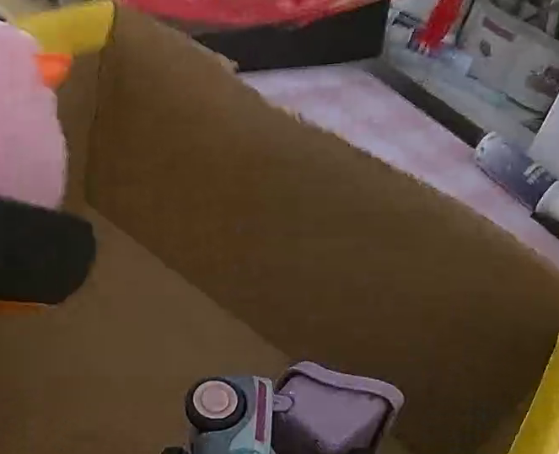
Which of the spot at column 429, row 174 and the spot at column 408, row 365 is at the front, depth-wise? The spot at column 408, row 365.
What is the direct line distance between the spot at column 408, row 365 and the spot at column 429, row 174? 253 millimeters.
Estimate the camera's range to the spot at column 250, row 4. 503 millimeters.
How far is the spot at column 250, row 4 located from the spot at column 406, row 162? 182 millimeters.
